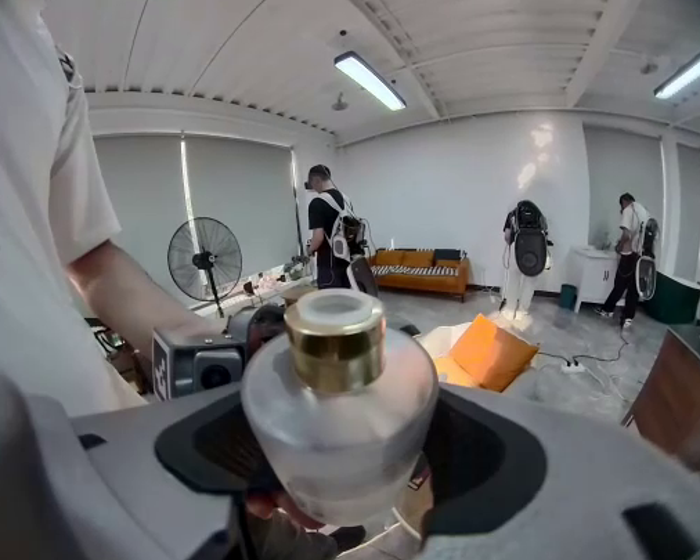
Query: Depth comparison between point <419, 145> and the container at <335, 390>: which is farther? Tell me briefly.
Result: Point <419, 145>, I'd say.
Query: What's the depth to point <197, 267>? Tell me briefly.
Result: About 1.83m.
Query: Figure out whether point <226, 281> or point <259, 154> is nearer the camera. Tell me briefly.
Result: That's point <226, 281>.
